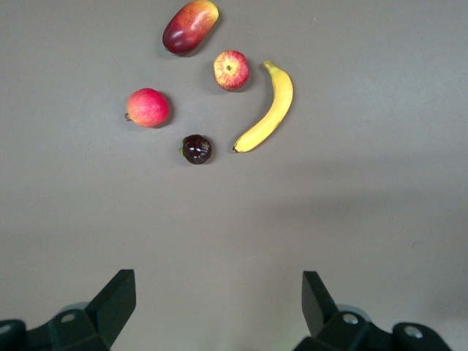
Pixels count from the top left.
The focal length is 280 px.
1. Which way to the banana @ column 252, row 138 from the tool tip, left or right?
Right.
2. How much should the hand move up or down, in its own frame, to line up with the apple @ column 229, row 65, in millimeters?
Up by 239 millimeters.
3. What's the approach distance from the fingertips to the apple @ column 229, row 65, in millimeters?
381 millimeters.
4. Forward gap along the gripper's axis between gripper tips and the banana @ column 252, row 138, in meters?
0.413 meters.
